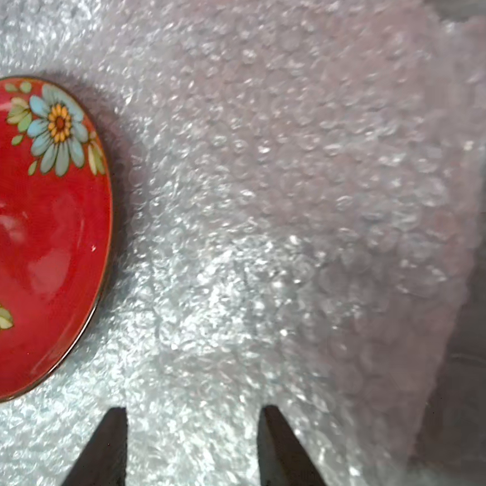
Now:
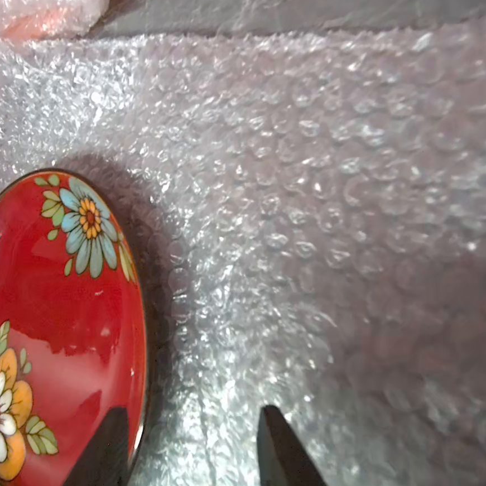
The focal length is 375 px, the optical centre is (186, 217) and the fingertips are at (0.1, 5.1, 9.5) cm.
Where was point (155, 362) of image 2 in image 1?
[112, 242]
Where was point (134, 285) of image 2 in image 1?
[102, 177]
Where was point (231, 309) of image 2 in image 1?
[179, 196]
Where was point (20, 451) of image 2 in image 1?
out of view
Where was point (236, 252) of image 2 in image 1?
[186, 150]
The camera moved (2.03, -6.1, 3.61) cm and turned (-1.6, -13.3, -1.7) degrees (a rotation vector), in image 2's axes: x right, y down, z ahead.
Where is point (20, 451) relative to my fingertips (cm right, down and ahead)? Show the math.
In image 1: out of view, so can't triangulate
Estimated depth: about 18.9 cm
Right of the camera: about -8.4 cm
Down from the camera: about 11.0 cm
From the fingertips = (right, down, depth) - fingertips = (-8.4, 11.0, 18.9) - (0.1, 5.1, 9.5) = (-8.5, 5.9, 9.4) cm
Between the fingers? no
